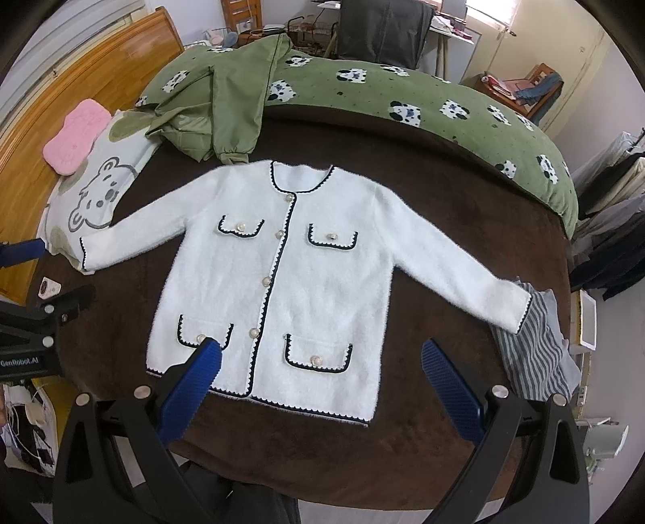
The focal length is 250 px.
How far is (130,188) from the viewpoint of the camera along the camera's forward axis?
0.603m

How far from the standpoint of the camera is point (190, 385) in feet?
0.257

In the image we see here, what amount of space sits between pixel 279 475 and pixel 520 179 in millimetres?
1066

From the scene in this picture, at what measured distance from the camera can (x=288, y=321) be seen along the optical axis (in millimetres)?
485

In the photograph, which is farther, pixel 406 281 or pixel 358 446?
pixel 406 281

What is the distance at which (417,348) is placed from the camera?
481 mm

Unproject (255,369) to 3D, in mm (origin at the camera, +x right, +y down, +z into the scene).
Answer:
(-125, 192, 437)

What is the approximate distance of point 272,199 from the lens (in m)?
0.585

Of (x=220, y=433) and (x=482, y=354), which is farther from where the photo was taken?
(x=482, y=354)

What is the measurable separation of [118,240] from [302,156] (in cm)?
58.3

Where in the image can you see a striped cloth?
[536, 350]

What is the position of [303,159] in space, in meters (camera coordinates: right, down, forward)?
(-0.048, -0.306, 0.644)

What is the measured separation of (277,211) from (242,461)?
22.21 inches

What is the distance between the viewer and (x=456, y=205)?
0.618 metres

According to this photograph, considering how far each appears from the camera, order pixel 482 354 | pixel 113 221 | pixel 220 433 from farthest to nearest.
1. pixel 113 221
2. pixel 482 354
3. pixel 220 433

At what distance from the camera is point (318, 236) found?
0.550m

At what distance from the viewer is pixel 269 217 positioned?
564mm

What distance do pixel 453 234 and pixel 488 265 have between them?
133 millimetres
